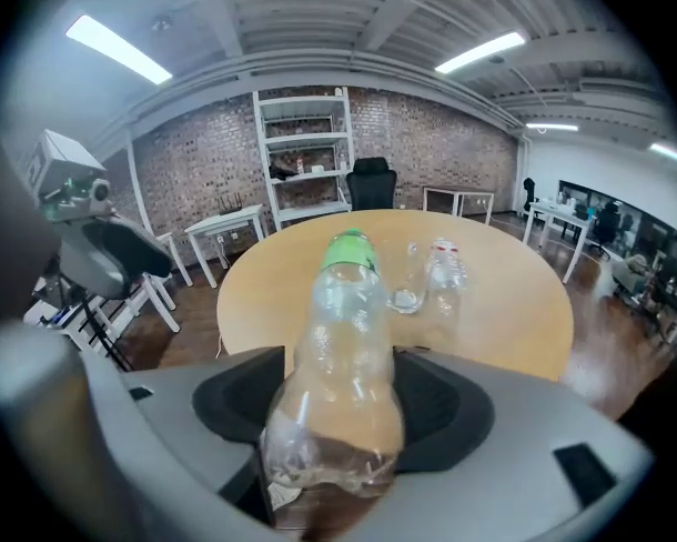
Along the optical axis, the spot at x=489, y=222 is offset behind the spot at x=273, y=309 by 8.4 feet.
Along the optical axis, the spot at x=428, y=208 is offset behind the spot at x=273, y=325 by 8.9 feet.
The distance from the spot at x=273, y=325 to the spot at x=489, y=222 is 14.6 feet.
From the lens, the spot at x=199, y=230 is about 4.5 feet away.
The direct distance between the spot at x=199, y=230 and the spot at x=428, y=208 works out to 12.1 feet.
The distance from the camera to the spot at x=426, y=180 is 8.7 feet.
